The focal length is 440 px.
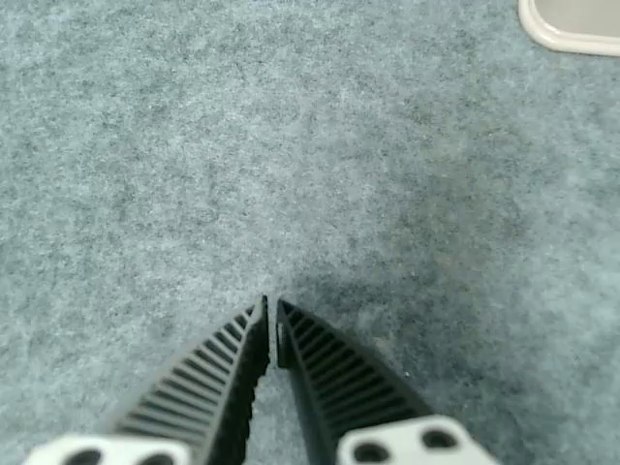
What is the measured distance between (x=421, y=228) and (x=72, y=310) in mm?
131

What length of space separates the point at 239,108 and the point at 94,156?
6.1 centimetres

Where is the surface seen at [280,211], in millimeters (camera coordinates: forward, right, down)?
(167, -11, -8)

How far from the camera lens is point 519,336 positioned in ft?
0.497

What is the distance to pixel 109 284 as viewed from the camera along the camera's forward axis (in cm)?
16.1

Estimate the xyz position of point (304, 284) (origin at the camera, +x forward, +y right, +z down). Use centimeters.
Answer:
(15.8, -0.2, 1.9)

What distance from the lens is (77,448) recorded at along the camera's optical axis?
69 mm

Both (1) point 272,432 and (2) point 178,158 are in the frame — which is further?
(2) point 178,158

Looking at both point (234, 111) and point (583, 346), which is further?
point (234, 111)

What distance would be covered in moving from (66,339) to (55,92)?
10.3 centimetres

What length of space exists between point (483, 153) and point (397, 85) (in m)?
0.044

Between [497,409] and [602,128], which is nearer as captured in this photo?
[497,409]

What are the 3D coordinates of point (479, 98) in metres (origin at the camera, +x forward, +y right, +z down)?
(0.178, 0.069, -0.055)

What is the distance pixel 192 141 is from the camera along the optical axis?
0.577ft

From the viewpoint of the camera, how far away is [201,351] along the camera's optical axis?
0.103 m

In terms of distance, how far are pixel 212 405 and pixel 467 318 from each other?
100 mm

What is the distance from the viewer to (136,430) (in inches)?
3.13

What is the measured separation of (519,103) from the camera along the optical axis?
0.582 ft

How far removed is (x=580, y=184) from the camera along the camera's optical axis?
167mm

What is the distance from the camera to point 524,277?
157 millimetres

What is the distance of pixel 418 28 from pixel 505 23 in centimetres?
3.7
